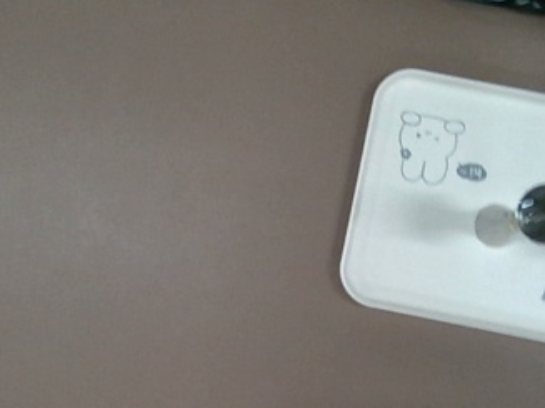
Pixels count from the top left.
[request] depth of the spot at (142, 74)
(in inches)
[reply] approximately 24.6 inches
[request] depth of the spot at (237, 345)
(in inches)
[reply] approximately 23.4 inches
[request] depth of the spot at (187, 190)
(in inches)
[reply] approximately 24.1 inches
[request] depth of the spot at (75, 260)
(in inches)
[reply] approximately 23.8 inches
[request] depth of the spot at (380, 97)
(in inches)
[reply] approximately 24.4 inches
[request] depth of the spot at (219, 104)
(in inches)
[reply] approximately 24.4 inches
